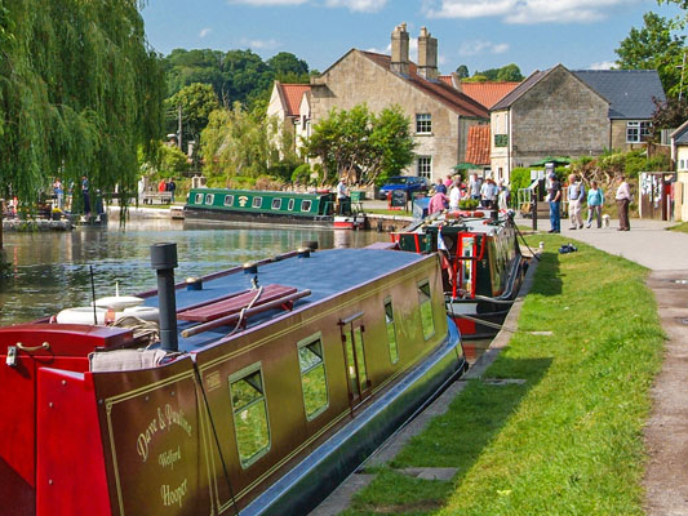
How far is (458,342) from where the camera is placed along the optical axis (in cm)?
1370

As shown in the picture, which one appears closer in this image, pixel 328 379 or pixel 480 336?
pixel 328 379

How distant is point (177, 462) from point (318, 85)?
66732 mm

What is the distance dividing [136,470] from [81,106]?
20.8m

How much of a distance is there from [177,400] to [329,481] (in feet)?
7.78

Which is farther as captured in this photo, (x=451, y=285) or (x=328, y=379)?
(x=451, y=285)

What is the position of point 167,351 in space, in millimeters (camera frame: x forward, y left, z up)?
(6655, 889, -471)

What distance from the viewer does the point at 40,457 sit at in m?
6.07

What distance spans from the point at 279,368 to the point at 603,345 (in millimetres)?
5218

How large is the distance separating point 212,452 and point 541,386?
5.16 metres

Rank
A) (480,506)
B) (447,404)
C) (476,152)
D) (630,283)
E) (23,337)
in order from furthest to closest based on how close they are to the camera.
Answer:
(476,152) → (630,283) → (447,404) → (480,506) → (23,337)

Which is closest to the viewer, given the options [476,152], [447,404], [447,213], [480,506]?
[480,506]

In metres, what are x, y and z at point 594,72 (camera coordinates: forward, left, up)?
(65.15, -11.99, 8.91)

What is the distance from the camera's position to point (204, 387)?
274 inches

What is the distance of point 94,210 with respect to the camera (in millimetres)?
30636

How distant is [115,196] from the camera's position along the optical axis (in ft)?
95.4

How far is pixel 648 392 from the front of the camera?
977 cm

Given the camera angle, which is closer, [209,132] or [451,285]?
[451,285]

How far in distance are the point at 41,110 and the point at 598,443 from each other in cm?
1732

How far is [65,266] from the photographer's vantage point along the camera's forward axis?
29.5m

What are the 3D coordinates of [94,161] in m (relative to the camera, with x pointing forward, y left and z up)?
(25.92, 4.89, 1.89)

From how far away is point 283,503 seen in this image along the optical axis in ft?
25.7

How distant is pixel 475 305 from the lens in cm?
1839
